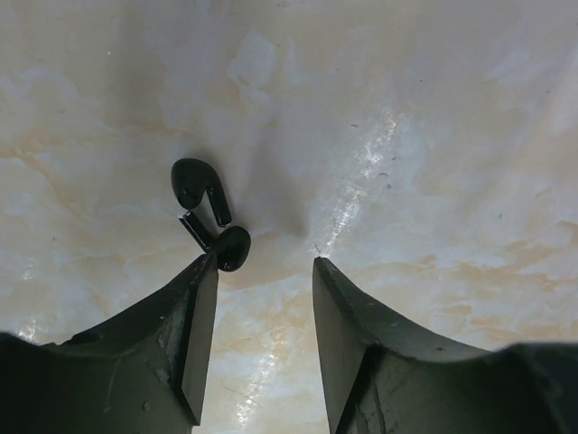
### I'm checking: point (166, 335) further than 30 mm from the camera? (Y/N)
Y.

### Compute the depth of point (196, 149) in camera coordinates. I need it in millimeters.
Approx. 141 mm.

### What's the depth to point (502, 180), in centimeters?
Approx. 16 cm.

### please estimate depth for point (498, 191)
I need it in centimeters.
Approx. 16 cm.

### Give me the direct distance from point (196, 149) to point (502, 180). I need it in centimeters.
Approx. 12 cm.

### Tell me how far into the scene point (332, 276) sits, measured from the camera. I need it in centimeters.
Approx. 12 cm.

